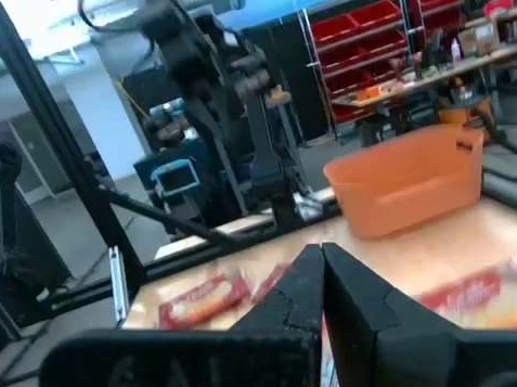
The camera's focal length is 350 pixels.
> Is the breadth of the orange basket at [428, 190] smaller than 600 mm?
yep
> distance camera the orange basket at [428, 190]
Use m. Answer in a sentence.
The camera is separated from the orange basket at [428, 190] by 0.59 m.
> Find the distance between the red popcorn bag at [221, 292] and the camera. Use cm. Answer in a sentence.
Along the camera's viewing axis, the red popcorn bag at [221, 292] is 60 cm out.
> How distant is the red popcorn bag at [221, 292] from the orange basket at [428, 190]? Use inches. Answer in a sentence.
The vector from the orange basket at [428, 190] to the red popcorn bag at [221, 292] has a length of 15 in.
